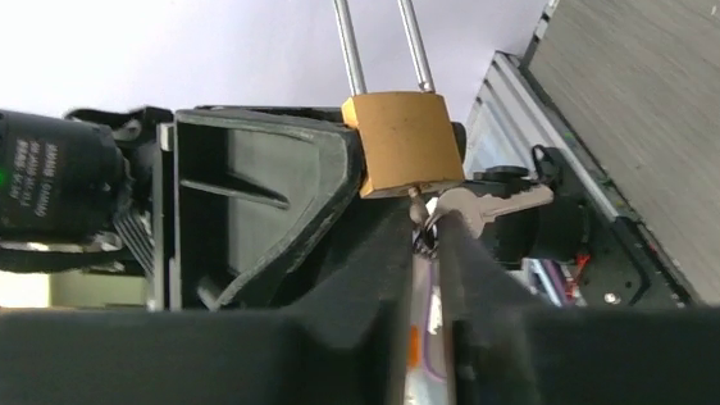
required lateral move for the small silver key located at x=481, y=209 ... right
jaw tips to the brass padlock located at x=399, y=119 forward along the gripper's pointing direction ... 16 millimeters
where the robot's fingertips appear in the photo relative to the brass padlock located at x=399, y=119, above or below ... below
